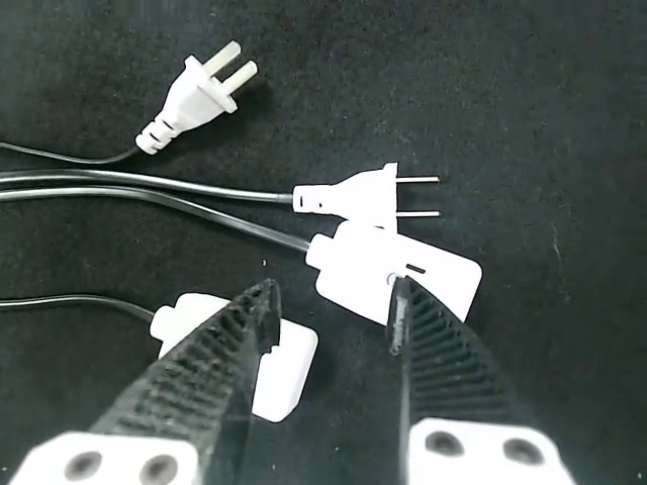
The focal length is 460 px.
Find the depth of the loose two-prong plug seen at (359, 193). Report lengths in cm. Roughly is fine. 16 centimeters, roughly.
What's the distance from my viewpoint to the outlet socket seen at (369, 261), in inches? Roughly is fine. I'd say 6 inches.
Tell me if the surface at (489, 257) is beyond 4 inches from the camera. yes
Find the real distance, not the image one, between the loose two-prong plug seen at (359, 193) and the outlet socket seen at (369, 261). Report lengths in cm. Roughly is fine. 3 centimeters or so.
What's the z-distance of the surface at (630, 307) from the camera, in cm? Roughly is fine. I'd say 16 centimeters.
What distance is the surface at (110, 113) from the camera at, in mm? 184 millimeters.
